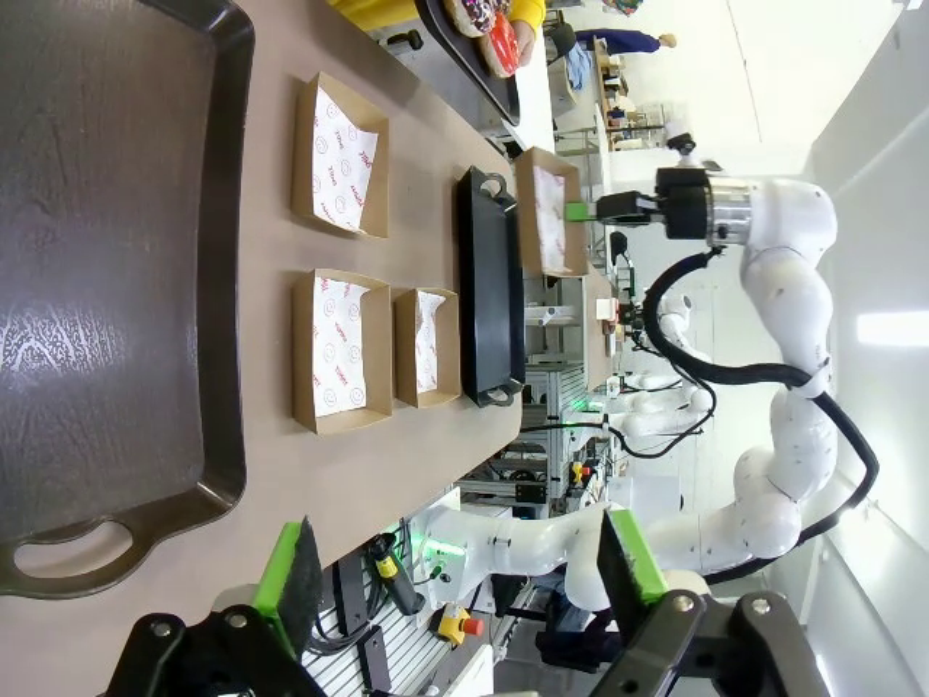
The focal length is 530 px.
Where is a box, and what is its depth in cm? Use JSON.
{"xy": [375, 301], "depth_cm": 56.2}
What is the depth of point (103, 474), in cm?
26.6
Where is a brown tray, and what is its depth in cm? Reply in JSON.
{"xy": [124, 93], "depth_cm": 26.7}
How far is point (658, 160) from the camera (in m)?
4.127
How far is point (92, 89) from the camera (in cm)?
24.3
